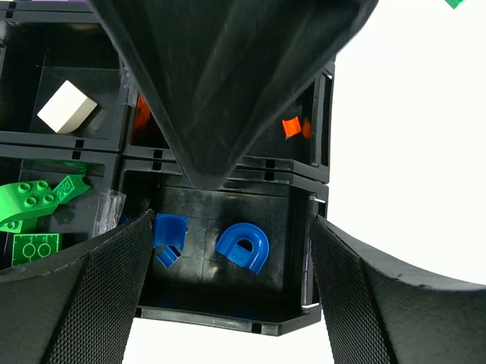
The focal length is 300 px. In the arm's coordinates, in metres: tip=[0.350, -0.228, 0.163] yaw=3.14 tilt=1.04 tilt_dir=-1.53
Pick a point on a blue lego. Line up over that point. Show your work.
Blue lego: at (244, 236)
Spot straight below the gripper: (247, 224)
Gap right in the picture ≈ -0.003 m
Gap up in the picture ≈ -0.012 m
Picture right, in the arm's axes = (cos(yaw), sin(yaw)) = (cos(3.14), sin(3.14)) = (-1.000, 0.002)
Picture up, in the arm's axes = (-sin(yaw), cos(yaw)) = (-0.002, -1.000)
Move = gap right · picture right + gap up · picture up = -0.003 · (-1.000, 0.002) + (-0.012) · (-0.002, -1.000) = (0.003, 0.012) m
Goal = tip + move = (0.350, -0.228) + (0.003, 0.012) = (0.353, -0.216) m
Distance to move = √(0.003² + 0.012²) = 0.012 m
Lined up before moving (within 0.02 m)? 0.012 < 0.02, so yes
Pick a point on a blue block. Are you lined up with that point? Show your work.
Blue block: at (168, 257)
Spot straight below the gripper: (247, 224)
Gap right in the picture ≈ -0.079 m
Gap up in the picture ≈ -0.033 m
Picture right, in the arm's axes = (cos(yaw), sin(yaw)) = (cos(3.14), sin(3.14)) = (-1.000, 0.002)
Picture up, in the arm's axes = (-sin(yaw), cos(yaw)) = (-0.002, -1.000)
Move = gap right · picture right + gap up · picture up = -0.079 · (-1.000, 0.002) + (-0.033) · (-0.002, -1.000) = (0.079, 0.033) m
Goal = tip + move = (0.350, -0.228) + (0.079, 0.033) = (0.429, -0.195) m
Distance to move = √(0.079² + 0.033²) = 0.086 m
Lined up (within 0.02 m)? 0.086 ≥ 0.02, so no
